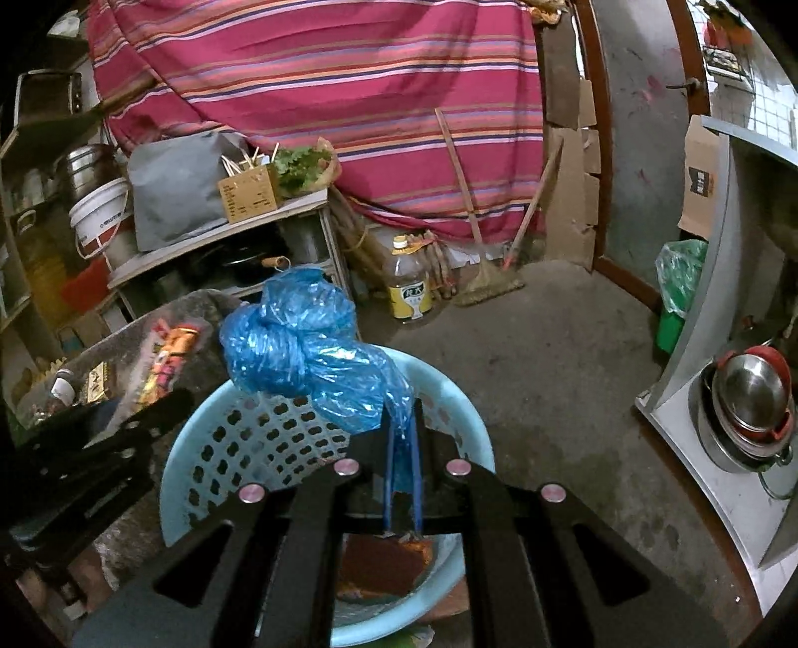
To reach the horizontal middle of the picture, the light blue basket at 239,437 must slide right.
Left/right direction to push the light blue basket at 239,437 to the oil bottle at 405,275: right.
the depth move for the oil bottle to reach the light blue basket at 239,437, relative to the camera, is closer
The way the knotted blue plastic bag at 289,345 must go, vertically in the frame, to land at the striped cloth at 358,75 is up.
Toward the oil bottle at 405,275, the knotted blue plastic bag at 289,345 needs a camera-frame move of 67mm to the right, 189mm up and 940mm forward.
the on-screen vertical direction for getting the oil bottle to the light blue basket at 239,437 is down
